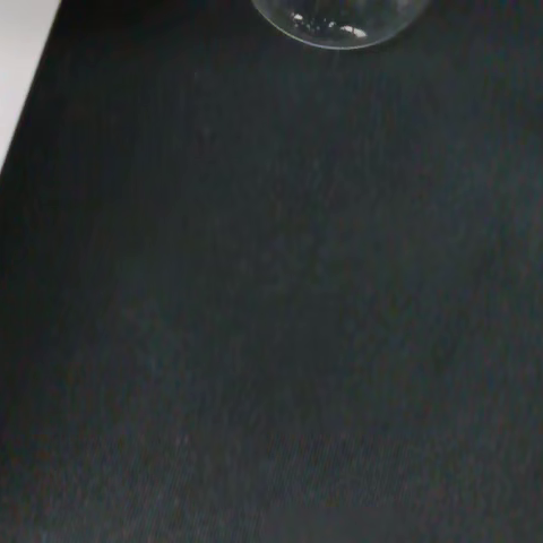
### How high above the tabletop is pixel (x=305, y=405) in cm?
0.0 centimetres

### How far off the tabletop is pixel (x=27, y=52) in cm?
1.8 centimetres

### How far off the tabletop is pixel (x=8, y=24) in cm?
3.0 centimetres

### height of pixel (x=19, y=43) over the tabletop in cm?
2.3 centimetres

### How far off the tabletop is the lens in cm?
15.5 centimetres

